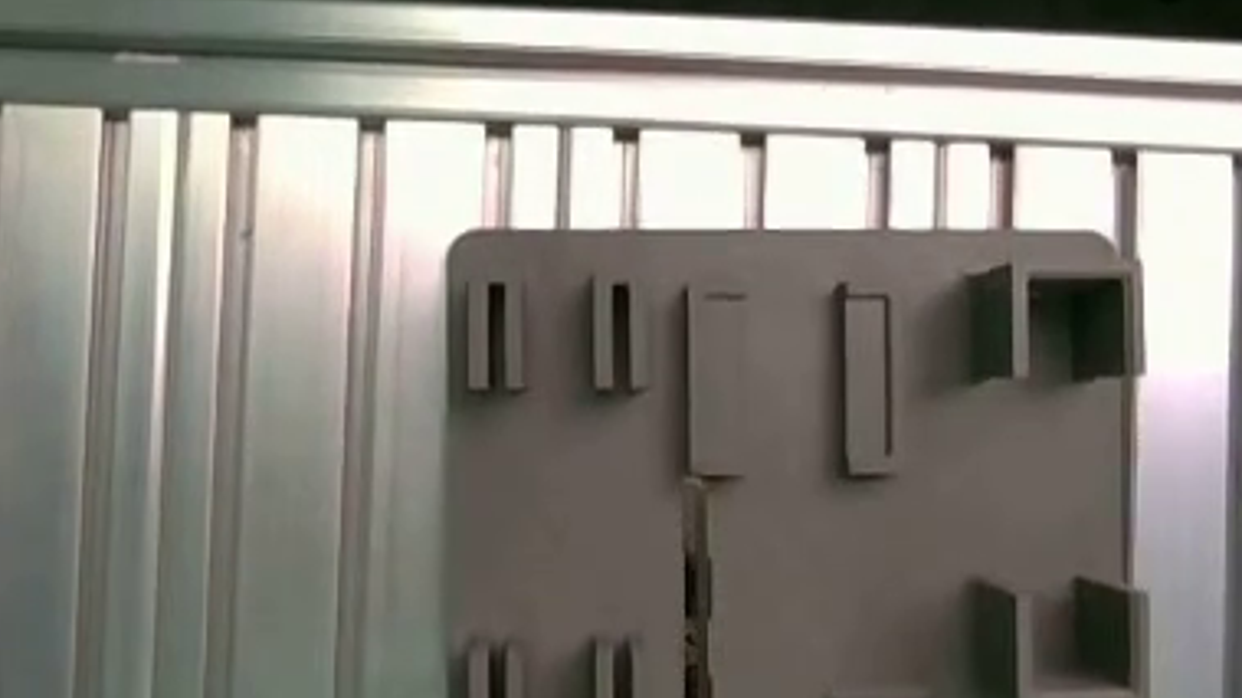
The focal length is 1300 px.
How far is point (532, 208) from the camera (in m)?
0.401
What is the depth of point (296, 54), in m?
0.409
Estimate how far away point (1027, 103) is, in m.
0.410
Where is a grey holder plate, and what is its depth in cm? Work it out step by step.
Pixel: (896, 407)
Endpoints: (450, 598), (1142, 598)
Apparent size = 1142 - 450 = 692 px
Physical size ≈ 20.0 cm
Distance from the camera = focal length * physical size / apparent size = 1300 * 20.0 / 692 = 37.6 cm
